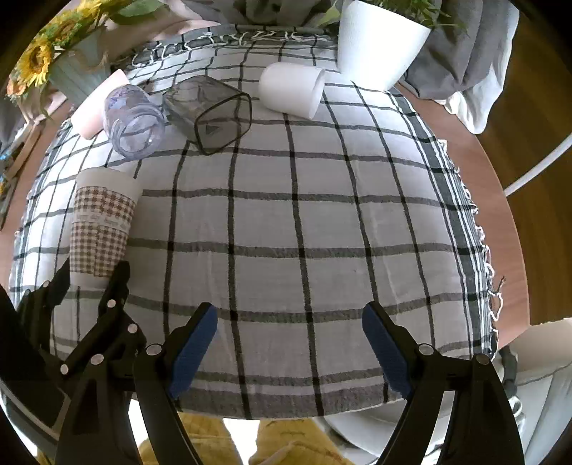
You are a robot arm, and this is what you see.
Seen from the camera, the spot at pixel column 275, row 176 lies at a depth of 203 millimetres.
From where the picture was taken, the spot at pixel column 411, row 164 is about 226 millimetres away.
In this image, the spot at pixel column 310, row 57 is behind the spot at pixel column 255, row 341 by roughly 143 millimetres.
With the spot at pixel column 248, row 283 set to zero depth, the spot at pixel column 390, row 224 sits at 27 millimetres.
